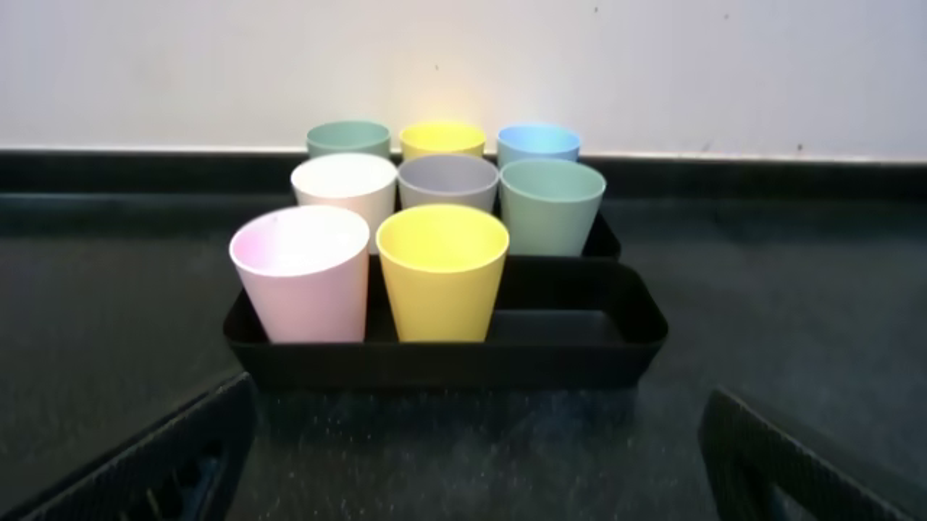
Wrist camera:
Input: closer one? the yellow cup at (x=442, y=240) / the white cup at (x=339, y=180)
Output: The yellow cup
Input: Would you say the large pink cup at (x=297, y=251) is wider than 32 mm?
Output: Yes
Input: Width across the yellow cup at (x=442, y=240), please. A rough figure will do.
Output: 62 mm
Input: Which is farther out, the tray at (x=577, y=327) or the large pink cup at (x=297, y=251)?
Output: The tray
Input: I need the actual distance from the yellow cup at (x=442, y=240) to the white cup at (x=339, y=180), not the on-screen one. A rough figure will do.
Output: 111 mm
